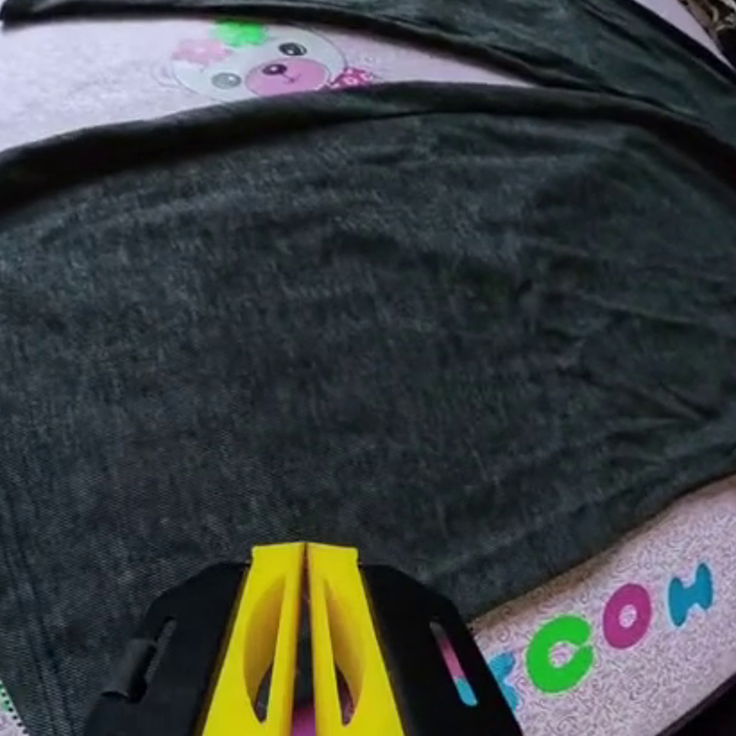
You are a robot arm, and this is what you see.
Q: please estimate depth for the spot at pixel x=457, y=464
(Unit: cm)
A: From the lens, the spot at pixel x=457, y=464 is about 23.1 cm away.
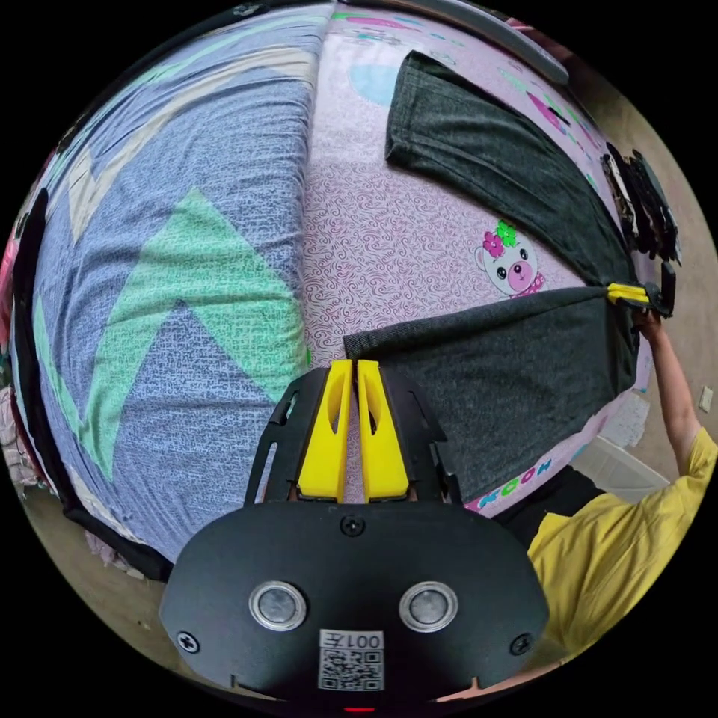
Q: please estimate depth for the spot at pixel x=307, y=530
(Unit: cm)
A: From the lens, the spot at pixel x=307, y=530 is about 4.4 cm away.
